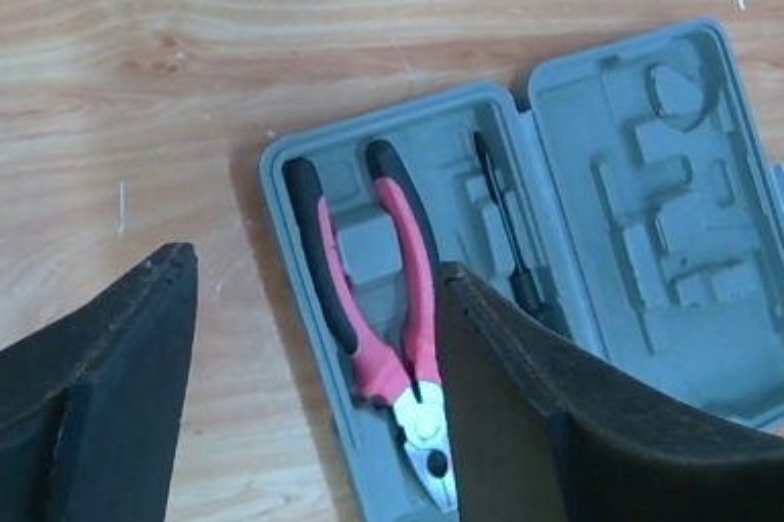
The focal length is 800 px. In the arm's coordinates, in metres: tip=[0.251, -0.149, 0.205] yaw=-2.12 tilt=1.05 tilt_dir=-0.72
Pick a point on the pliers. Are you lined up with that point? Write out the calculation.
Pliers: pixel (415, 396)
Where the gripper would land if it went straight down: (182, 285)
Offset right in the image ≈ 0.097 m
Offset up in the image ≈ -0.044 m
Image right, in the arm's axes = (cos(yaw), sin(yaw)) = (cos(-2.12), sin(-2.12)) = (-0.522, -0.853)
Image up, in the arm's axes = (-sin(yaw), cos(yaw)) = (0.853, -0.522)
Move = offset right · image right + offset up · image up = 0.097 · (-0.522, -0.853) + (-0.044) · (0.853, -0.522) = (-0.088, -0.060) m
New position = tip + move = (0.251, -0.149) + (-0.088, -0.060) = (0.163, -0.209) m
Distance to move = √((-0.088)² + (-0.060)²) = 0.107 m
Lined up (within 0.02 m)? 0.107 ≥ 0.02, so no
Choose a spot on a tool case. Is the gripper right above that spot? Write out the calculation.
Tool case: pixel (656, 219)
Where the gripper would land if it went straight down: (182, 285)
Offset right in the image ≈ 0.223 m
Offset up in the image ≈ 0.037 m
Image right, in the arm's axes = (cos(yaw), sin(yaw)) = (cos(-2.12), sin(-2.12)) = (-0.522, -0.853)
Image up, in the arm's axes = (-sin(yaw), cos(yaw)) = (0.853, -0.522)
Move = offset right · image right + offset up · image up = 0.223 · (-0.522, -0.853) + 0.037 · (0.853, -0.522) = (-0.085, -0.210) m
New position = tip + move = (0.251, -0.149) + (-0.085, -0.210) = (0.166, -0.359) m
Distance to move = √((-0.085)² + (-0.210)²) = 0.227 m
Lined up (within 0.02 m)? 0.227 ≥ 0.02, so no
